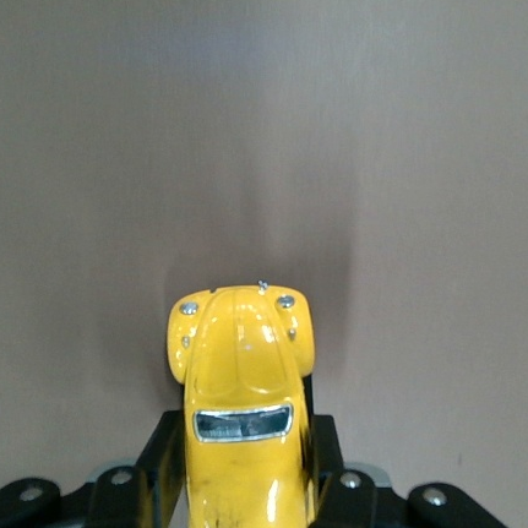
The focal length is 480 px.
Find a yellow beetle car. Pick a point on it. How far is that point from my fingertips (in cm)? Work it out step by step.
Where the fingertips would meet: pixel (251, 440), depth ≈ 16.4 cm
Yellow beetle car: pixel (239, 339), depth ≈ 13.8 cm
Ahead = object depth - fingertip depth = 13.8 - 16.4 = -2.6 cm
Right of the fingertips ≈ -0.2 cm
Down from the fingertips ≈ -3.9 cm
Straight-line distance = √(ahead² + right² + down²) = √((-2.6)² + (-0.2)² + (-3.9)²) = 4.7 cm
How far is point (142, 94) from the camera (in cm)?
15.7
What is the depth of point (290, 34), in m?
0.158
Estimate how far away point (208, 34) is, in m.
0.156
